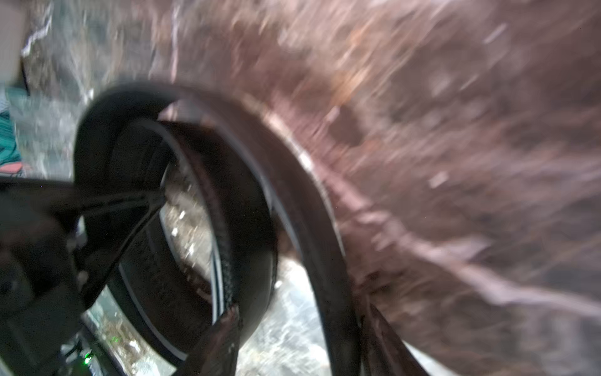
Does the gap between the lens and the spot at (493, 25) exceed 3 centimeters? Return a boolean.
true
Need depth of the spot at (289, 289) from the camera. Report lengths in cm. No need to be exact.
12 centimeters
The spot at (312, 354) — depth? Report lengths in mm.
121 millimeters
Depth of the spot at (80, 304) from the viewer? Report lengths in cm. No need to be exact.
11 centimeters
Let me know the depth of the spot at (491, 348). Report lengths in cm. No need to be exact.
8 centimeters
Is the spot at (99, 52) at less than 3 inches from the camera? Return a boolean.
false
